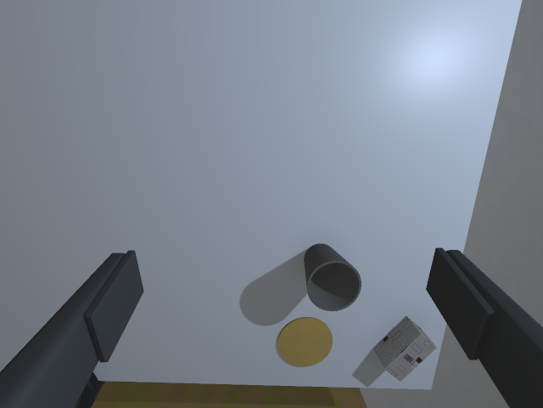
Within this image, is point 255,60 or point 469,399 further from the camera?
point 469,399

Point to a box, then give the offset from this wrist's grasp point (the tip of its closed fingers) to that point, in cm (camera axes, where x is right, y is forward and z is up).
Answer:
(404, 348), offset (20.0, 41.6, -20.2)

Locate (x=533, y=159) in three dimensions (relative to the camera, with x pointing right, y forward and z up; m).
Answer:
(1.084, 1.402, 0.185)

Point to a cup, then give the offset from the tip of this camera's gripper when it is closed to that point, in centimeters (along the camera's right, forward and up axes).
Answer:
(330, 279), offset (8.5, 40.5, -9.3)

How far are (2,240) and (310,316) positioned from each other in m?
0.475

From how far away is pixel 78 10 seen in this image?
1.404 feet

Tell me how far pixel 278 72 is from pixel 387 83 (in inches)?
6.04

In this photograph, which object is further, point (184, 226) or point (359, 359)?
point (359, 359)

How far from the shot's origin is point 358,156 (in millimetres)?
496

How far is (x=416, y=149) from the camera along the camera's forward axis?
49.9cm

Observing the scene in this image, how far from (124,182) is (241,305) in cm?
25.8

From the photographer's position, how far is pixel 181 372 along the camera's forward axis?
1.839 feet

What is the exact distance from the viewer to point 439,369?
1.617m

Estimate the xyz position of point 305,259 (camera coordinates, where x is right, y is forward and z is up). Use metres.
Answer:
(0.050, 0.509, -0.084)

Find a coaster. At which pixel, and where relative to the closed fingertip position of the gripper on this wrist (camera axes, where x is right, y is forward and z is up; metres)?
[305, 342], offset (0.051, 0.454, -0.207)

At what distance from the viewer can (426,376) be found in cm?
59.6

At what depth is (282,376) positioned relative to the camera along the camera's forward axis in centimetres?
57.5

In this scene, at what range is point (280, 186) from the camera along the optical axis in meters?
0.498

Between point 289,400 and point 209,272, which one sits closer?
point 209,272

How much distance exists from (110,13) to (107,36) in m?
0.028
